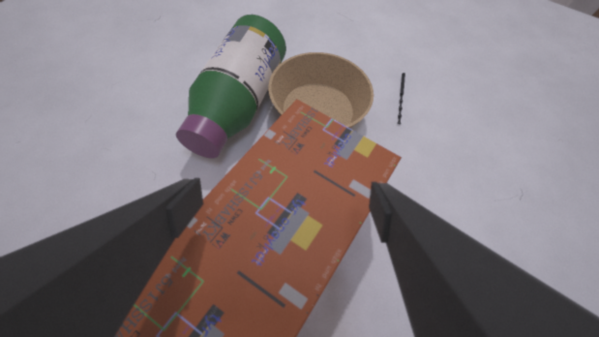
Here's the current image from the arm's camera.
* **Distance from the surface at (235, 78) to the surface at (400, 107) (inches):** 5.5
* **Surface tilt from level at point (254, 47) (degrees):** 27
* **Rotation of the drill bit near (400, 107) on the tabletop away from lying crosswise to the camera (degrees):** 77
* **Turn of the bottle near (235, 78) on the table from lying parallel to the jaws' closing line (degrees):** 74
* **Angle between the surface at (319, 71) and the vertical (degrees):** 22
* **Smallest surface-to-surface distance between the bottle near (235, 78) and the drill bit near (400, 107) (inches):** 4.2
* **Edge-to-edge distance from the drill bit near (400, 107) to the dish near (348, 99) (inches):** 1.3
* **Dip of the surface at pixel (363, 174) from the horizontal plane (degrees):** 0
